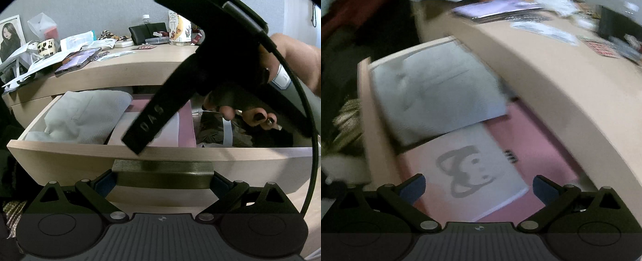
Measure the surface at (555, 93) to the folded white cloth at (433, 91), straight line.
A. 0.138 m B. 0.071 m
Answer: A. 0.138 m
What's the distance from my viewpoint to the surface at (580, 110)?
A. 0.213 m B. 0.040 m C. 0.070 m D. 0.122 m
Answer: D. 0.122 m
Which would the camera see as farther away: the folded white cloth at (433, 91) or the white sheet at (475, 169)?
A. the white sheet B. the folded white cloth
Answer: B. the folded white cloth
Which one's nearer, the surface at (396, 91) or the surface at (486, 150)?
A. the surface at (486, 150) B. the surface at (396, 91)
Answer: A. the surface at (486, 150)
